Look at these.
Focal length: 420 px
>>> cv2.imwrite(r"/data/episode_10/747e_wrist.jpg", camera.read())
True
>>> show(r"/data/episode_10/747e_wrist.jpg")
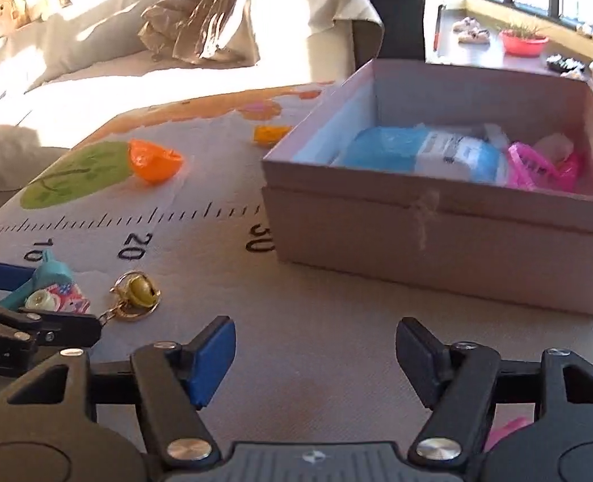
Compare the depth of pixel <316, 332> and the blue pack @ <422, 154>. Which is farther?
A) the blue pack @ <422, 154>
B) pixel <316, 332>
A
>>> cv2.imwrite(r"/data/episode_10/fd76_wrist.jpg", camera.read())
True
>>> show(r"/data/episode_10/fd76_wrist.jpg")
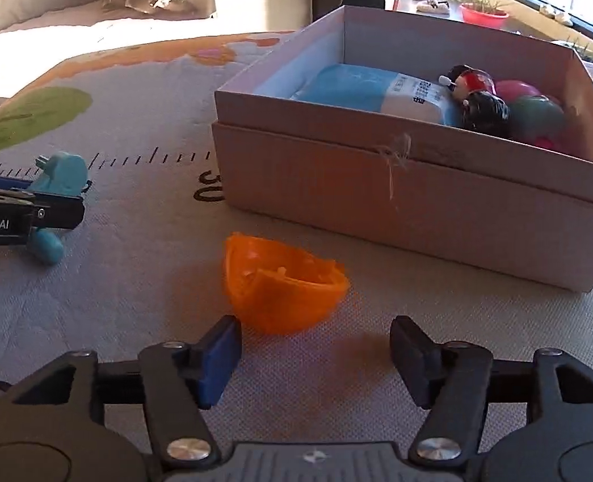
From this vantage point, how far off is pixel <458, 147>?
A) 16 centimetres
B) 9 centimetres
A
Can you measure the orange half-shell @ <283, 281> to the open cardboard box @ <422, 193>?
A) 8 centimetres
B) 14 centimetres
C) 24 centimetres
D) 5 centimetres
A
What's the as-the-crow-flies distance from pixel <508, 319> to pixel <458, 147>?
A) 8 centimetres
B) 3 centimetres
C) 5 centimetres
A
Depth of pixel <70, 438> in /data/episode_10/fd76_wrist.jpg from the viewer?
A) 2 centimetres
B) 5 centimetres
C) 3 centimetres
B
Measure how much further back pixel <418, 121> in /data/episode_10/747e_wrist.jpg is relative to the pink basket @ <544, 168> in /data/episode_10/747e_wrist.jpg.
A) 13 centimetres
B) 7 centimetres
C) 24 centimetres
A
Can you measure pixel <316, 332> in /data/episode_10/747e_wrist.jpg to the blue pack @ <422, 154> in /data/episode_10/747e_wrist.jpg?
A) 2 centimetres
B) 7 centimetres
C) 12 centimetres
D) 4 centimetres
C
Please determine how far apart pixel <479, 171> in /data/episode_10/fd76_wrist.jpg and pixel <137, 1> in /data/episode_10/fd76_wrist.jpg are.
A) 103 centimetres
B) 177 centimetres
A
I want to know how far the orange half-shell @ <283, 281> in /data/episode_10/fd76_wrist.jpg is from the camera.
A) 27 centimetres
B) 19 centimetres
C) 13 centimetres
C
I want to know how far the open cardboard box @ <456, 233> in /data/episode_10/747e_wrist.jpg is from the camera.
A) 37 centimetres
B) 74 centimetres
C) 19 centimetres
C
